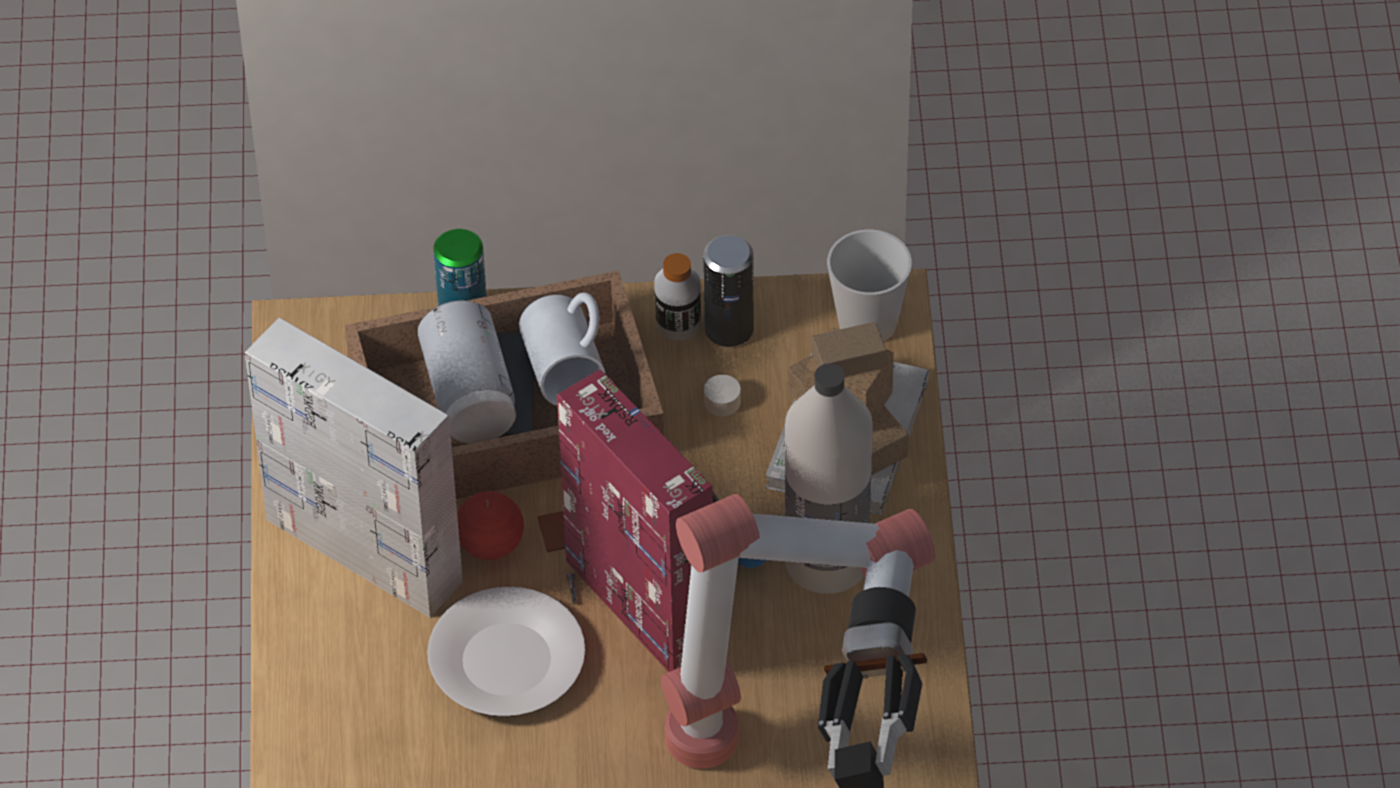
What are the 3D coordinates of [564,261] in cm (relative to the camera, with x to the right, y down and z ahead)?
(-16.1, -15.8, 606.5)

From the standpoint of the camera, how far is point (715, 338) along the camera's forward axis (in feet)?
18.01

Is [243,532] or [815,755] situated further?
[243,532]

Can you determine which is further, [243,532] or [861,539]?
[243,532]

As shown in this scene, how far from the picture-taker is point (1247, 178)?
6.74 metres

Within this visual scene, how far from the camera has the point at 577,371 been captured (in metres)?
5.41

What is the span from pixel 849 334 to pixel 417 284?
0.93 m

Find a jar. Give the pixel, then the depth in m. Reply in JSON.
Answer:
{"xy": [467, 371], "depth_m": 5.325}

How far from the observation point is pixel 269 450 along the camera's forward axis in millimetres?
5250

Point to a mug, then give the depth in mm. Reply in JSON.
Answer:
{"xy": [561, 341], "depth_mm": 5351}

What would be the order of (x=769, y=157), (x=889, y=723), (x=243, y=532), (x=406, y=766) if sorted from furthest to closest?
(x=243, y=532), (x=769, y=157), (x=406, y=766), (x=889, y=723)

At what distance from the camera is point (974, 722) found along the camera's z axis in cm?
620.7

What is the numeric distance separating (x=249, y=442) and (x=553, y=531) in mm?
1217

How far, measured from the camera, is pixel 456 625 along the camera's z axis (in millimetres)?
5261

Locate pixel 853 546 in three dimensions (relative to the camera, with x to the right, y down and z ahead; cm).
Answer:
(14.6, 14.5, 485.8)

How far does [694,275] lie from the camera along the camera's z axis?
5.46 m

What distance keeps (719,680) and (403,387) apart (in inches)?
23.56

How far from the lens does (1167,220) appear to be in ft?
21.96

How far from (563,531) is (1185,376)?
1422 mm
